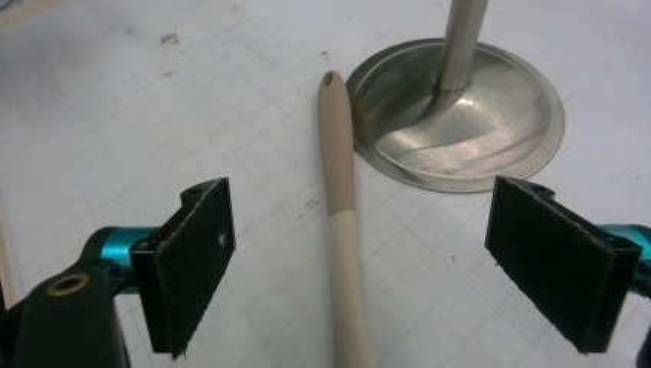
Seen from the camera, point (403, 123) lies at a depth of 21.5 cm.
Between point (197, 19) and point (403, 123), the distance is 25.5 cm.
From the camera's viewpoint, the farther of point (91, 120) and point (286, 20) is point (286, 20).
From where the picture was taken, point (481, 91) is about 21.9 cm away.
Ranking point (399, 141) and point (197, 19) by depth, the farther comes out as point (197, 19).
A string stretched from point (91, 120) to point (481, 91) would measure 29.8 cm.
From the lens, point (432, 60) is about 24.4 cm away.
